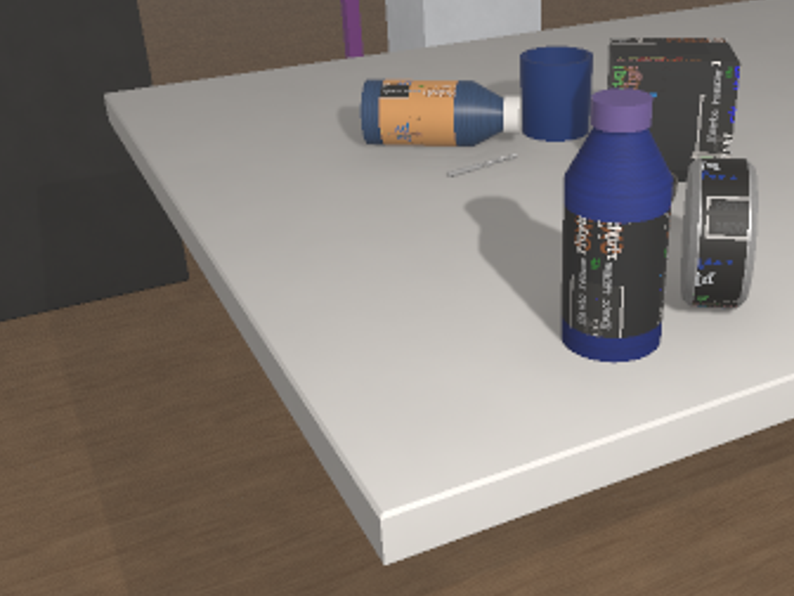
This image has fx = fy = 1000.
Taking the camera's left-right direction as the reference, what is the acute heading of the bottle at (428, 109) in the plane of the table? 11 deg.
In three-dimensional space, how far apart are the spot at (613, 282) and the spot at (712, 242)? 6.4 cm.
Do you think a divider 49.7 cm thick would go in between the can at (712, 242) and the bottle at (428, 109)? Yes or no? No.
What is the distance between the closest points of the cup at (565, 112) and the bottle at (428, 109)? 0.8 cm.
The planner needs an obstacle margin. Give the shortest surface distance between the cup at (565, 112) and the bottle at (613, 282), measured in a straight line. 29.9 cm.
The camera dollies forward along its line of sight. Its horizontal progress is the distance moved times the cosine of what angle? 28 deg.
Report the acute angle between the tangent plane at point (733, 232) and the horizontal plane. 66 deg.
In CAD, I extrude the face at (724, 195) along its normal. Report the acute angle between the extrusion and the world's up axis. 37 deg.
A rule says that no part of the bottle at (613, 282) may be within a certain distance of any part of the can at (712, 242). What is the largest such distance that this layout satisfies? 1.4 cm.
